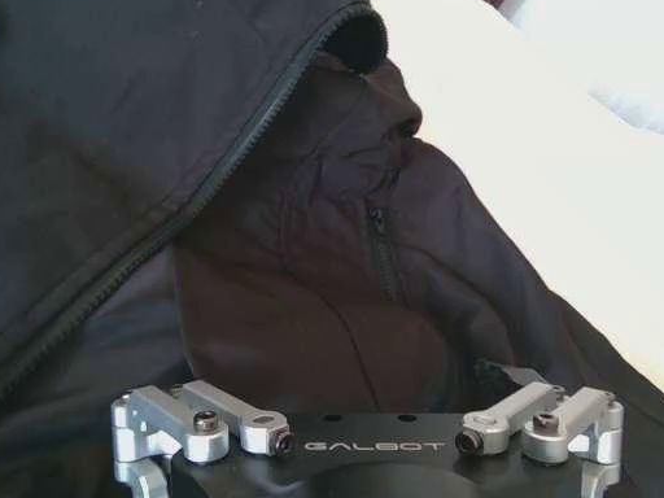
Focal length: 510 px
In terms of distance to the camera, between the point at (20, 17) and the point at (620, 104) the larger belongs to the point at (620, 104).
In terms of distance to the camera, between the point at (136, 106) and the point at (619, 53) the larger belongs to the point at (619, 53).
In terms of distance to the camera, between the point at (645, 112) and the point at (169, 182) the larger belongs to the point at (645, 112).
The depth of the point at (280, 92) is 24.6 centimetres.
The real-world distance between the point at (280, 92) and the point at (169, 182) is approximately 6.8 centimetres.
